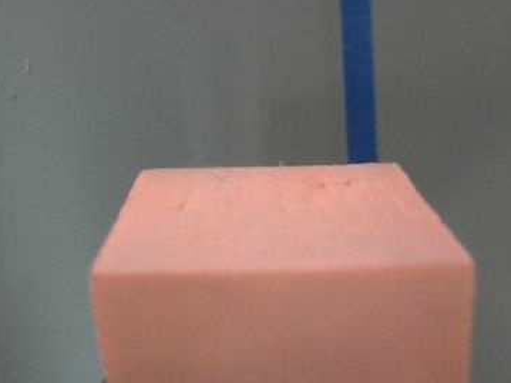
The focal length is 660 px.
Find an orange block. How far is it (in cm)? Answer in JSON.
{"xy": [283, 309], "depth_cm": 9.9}
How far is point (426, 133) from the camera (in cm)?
22.3
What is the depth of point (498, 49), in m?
0.216
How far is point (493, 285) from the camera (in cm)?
22.4
